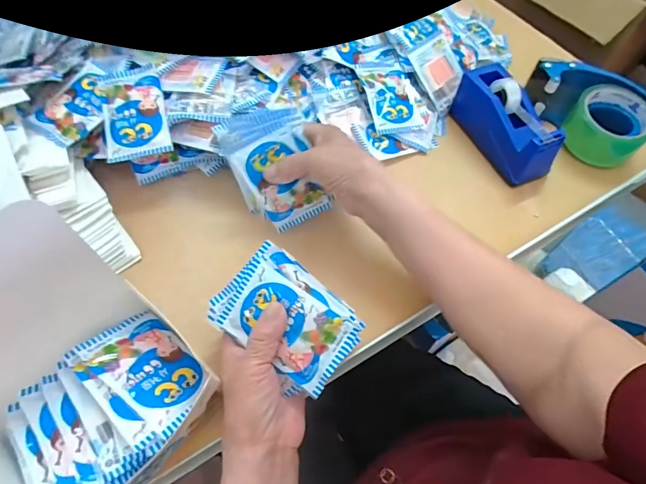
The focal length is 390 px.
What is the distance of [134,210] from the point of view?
46.0cm

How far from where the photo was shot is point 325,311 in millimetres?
311

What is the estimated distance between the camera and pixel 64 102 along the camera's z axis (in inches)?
17.53

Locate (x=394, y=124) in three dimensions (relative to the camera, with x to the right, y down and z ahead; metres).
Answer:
(0.093, -0.151, 0.495)

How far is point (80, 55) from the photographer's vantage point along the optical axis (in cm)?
47.9

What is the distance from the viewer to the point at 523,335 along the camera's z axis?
302 millimetres

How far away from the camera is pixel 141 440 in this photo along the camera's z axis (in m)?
0.291

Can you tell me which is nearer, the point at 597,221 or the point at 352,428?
the point at 352,428

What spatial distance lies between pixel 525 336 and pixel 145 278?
36.7 centimetres

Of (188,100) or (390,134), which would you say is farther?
(390,134)

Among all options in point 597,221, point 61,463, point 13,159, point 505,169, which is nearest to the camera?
point 61,463

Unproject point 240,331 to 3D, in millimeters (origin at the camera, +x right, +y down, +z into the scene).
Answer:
(-67, 73, 328)

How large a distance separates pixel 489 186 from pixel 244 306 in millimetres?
339

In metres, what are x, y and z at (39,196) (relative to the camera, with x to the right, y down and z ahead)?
(-0.276, -0.045, 0.403)

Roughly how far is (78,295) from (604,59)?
1273 mm

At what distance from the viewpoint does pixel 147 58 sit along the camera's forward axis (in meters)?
0.460

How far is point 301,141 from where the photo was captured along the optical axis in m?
0.395

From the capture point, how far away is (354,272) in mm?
461

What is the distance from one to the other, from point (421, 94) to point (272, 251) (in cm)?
33.4

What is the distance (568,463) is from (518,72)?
664mm

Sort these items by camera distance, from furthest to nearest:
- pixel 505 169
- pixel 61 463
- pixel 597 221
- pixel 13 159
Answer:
pixel 597 221 → pixel 505 169 → pixel 13 159 → pixel 61 463

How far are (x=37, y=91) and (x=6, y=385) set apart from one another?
13.21 inches

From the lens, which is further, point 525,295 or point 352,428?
point 352,428
